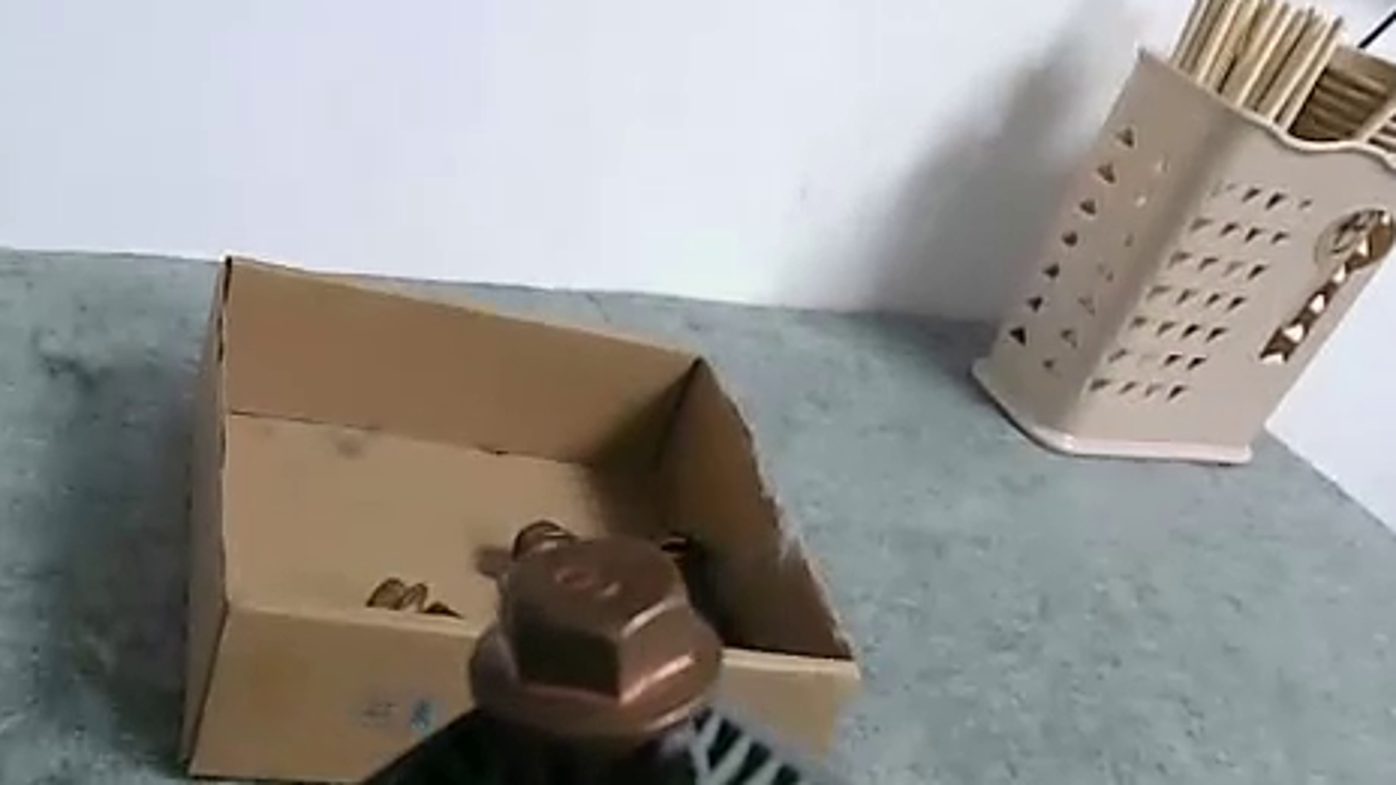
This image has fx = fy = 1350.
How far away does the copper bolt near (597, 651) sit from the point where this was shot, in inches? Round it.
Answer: The camera is 4 inches from the copper bolt near (597, 651).
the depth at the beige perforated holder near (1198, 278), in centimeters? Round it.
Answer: 57 centimeters or so.
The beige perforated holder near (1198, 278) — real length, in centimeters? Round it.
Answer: 20 centimeters.
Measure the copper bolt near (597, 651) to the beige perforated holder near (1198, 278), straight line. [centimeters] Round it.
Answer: The distance is about 53 centimeters.
